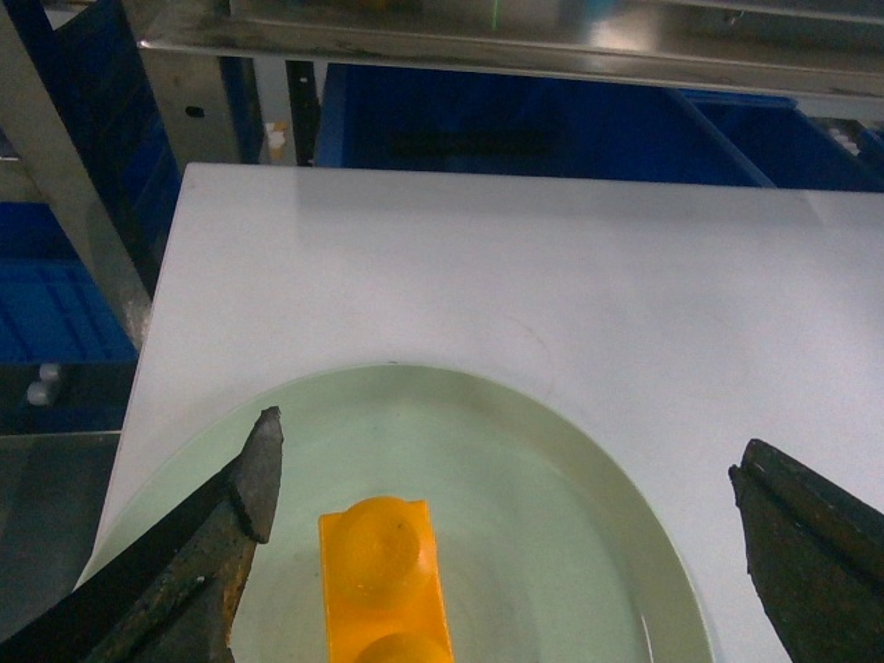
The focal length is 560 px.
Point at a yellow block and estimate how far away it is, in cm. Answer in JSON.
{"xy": [388, 567], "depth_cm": 12.8}
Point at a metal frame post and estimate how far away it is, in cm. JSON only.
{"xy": [69, 207], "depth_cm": 38.4}
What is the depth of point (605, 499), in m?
0.195
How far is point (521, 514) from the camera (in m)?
0.196
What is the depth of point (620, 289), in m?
0.274
